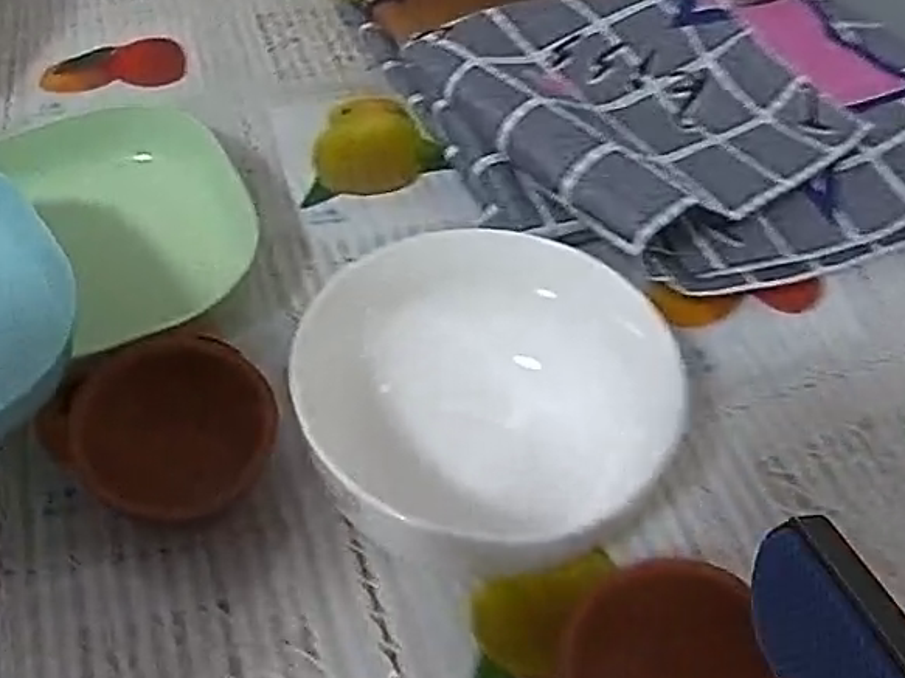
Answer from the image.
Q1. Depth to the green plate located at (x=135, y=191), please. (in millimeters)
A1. 437 mm.

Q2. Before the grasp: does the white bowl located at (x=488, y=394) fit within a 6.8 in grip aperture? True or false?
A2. True.

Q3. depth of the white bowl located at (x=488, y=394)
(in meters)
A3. 0.338 m.

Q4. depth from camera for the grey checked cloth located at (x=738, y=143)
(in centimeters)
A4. 40.9 cm.

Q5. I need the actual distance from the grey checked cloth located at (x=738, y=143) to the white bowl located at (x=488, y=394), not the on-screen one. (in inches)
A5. 7.0 in.

